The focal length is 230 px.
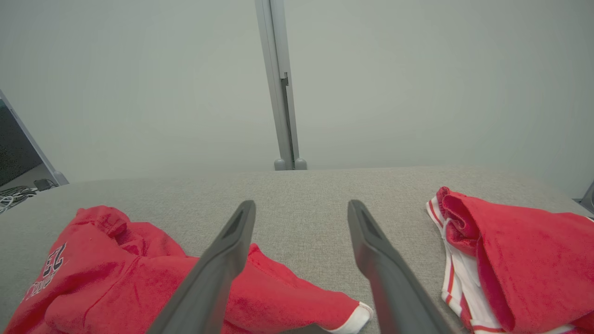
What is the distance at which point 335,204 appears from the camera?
0.33 meters

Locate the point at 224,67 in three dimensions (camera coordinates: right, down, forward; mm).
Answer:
(-203, -338, 644)

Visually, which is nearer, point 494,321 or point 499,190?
point 494,321

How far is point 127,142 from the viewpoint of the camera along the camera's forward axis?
82.2cm

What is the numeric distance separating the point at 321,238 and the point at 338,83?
0.50 metres

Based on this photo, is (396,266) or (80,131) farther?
(80,131)

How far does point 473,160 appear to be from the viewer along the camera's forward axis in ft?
2.26

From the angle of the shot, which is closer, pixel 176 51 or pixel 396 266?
pixel 396 266

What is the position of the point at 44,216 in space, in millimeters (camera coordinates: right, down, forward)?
(-452, 53, 393)

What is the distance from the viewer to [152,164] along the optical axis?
0.86 m

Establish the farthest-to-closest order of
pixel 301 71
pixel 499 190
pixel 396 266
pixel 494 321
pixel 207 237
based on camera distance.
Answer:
1. pixel 301 71
2. pixel 499 190
3. pixel 207 237
4. pixel 494 321
5. pixel 396 266

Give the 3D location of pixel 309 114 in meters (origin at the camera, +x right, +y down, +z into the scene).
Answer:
(0.040, -0.216, 0.686)

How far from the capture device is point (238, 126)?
2.423 ft

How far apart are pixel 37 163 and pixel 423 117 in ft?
8.90

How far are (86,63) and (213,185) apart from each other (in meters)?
0.68

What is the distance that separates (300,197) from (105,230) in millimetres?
238

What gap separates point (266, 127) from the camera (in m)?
0.73

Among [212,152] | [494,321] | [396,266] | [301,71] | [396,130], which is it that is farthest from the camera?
[212,152]

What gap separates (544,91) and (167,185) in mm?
937

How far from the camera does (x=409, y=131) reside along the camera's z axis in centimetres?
67.0

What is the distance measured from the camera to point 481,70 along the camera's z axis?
1.829ft

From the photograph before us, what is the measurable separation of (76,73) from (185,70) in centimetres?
37.8

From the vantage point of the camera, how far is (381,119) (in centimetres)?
66.4
